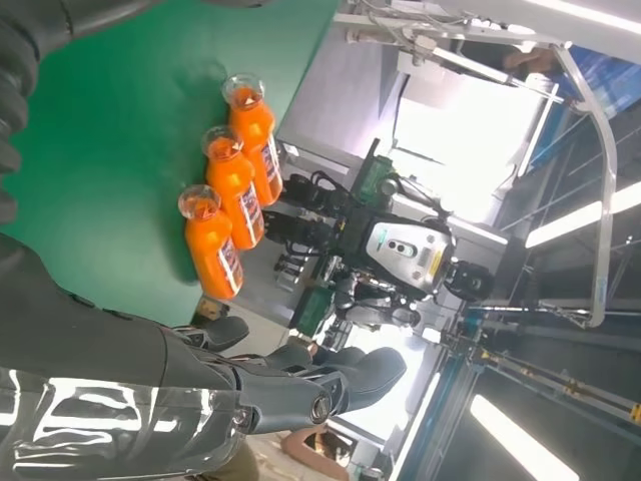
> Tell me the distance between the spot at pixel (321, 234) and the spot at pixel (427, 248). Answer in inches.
I'd say 17.9in.
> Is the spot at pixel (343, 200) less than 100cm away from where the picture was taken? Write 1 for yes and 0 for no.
0
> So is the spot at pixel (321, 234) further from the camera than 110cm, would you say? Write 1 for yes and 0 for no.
1
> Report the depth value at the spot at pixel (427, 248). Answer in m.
It's roughly 1.709m from the lens.
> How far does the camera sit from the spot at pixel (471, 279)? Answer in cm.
I'd say 191.8cm.
